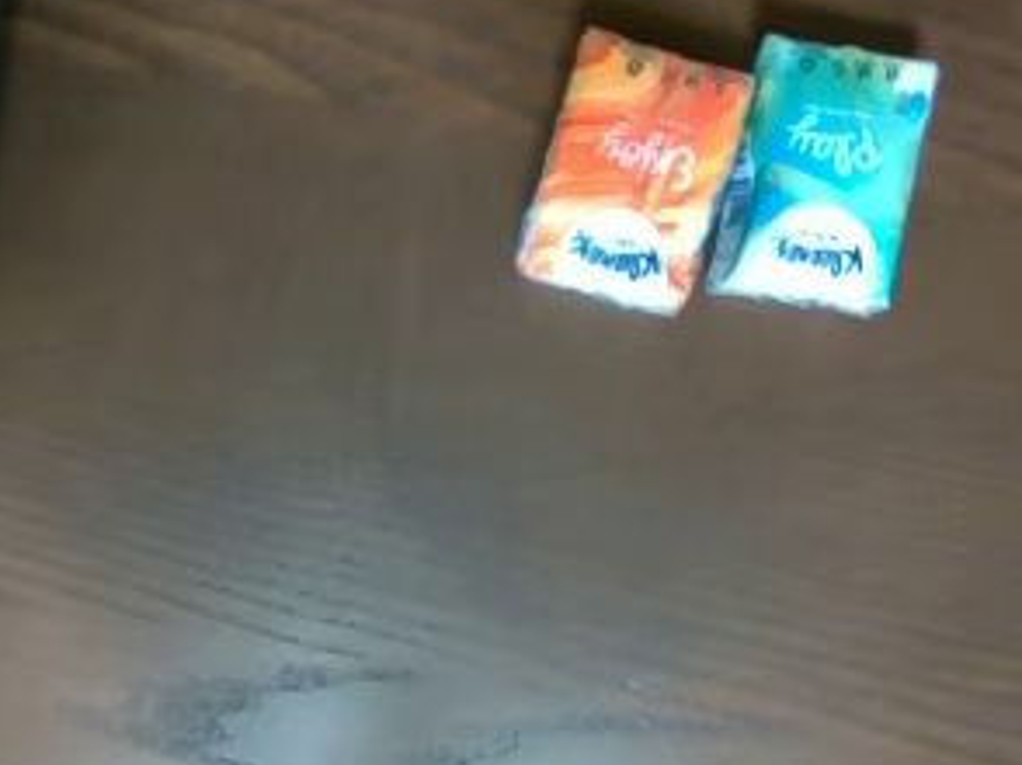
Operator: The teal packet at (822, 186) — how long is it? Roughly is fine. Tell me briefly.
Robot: The estimate for the length of the teal packet at (822, 186) is 73 millimetres.
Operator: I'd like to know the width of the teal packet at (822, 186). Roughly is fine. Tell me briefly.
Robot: The true width of the teal packet at (822, 186) is 50 millimetres.
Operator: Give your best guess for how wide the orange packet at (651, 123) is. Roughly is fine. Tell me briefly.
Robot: The width of the orange packet at (651, 123) is 50 millimetres.
